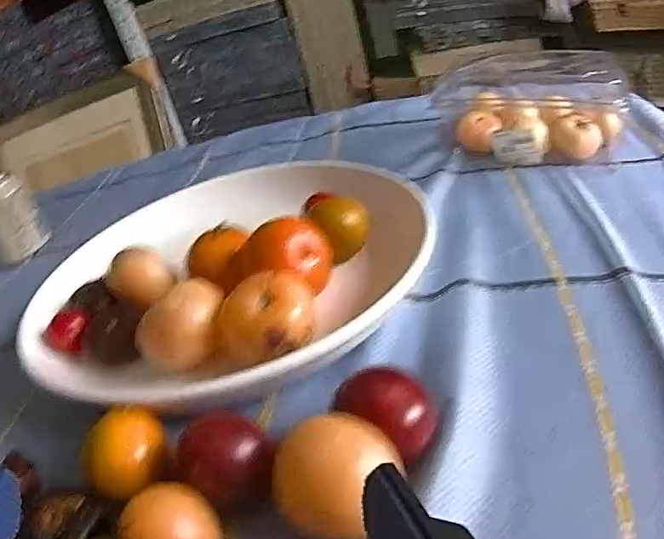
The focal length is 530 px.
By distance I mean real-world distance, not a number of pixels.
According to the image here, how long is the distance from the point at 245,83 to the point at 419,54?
1.566 ft

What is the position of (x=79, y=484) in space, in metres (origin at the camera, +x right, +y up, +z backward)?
(-0.114, -0.100, -0.208)

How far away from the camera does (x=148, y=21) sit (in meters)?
1.293

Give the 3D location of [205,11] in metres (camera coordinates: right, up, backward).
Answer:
(-0.296, 0.708, -1.272)

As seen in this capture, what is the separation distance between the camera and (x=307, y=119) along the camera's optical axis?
63.7 cm

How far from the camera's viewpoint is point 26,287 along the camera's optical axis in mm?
418

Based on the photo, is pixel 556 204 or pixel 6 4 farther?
pixel 6 4

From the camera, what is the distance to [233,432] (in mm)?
179

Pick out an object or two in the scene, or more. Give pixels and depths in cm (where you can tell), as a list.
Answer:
- bowl [411, 236]
- peach-coloured fruit [170, 534]: 14.8 cm
- large pale orange fruit [330, 474]: 15.5 cm

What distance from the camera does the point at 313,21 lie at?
1281 mm

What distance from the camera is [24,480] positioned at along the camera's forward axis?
0.180 meters

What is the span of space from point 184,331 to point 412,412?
11.2 centimetres

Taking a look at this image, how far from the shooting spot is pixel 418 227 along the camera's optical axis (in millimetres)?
290

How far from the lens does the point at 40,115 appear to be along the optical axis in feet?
4.471

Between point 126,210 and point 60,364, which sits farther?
point 126,210

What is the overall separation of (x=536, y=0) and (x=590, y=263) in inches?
45.11

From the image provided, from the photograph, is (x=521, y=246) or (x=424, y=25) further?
(x=424, y=25)

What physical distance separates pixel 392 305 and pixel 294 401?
0.207 ft
